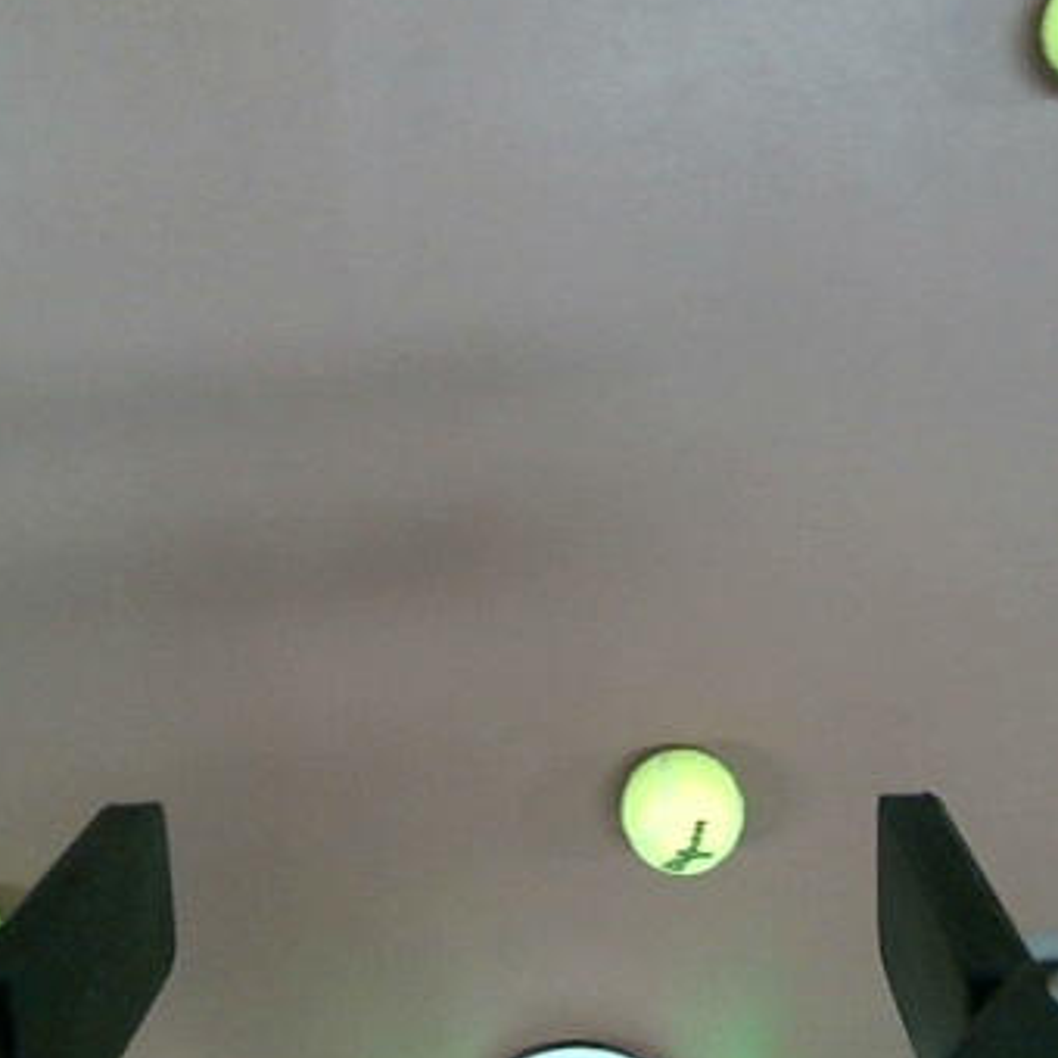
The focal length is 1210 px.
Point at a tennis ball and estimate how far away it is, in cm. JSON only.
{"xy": [683, 801], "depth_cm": 66.0}
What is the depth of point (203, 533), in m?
0.69
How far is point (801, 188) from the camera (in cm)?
65.8
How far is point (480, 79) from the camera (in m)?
0.65
